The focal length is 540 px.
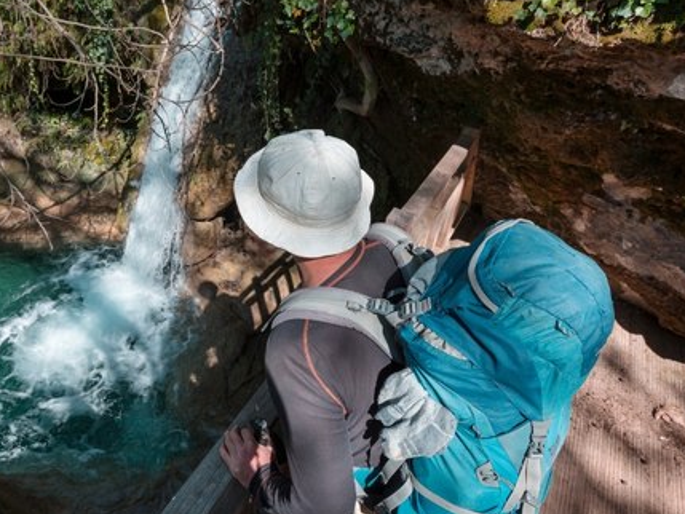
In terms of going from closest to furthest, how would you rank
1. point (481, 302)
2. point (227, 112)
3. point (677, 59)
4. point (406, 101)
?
1. point (481, 302)
2. point (677, 59)
3. point (406, 101)
4. point (227, 112)

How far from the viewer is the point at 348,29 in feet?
14.1

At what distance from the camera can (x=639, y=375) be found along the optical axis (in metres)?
3.86

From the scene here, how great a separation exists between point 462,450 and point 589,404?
2.47 m

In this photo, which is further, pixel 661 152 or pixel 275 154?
pixel 661 152

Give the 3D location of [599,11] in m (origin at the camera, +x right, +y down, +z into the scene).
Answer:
(1.41, -1.36, 3.13)

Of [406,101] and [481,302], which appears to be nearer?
[481,302]

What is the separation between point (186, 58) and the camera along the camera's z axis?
6.28 meters

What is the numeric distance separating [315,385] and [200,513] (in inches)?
26.9

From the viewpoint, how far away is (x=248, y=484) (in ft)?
5.62

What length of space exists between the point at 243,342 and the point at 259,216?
460 centimetres

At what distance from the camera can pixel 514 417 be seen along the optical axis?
4.68ft

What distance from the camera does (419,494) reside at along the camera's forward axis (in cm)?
159

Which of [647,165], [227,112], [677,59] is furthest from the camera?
[227,112]

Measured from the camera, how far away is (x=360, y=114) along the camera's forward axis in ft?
18.0

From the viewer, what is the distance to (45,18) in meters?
2.67

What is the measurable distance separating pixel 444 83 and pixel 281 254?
273 cm

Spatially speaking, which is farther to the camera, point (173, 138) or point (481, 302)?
point (173, 138)

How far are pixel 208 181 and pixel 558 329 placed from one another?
5911 millimetres

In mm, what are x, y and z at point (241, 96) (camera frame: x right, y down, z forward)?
(-1232, -1955, 6374)

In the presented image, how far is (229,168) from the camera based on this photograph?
21.8 ft

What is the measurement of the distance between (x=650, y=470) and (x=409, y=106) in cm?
314

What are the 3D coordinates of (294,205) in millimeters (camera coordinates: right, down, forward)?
(-134, -142, 1453)
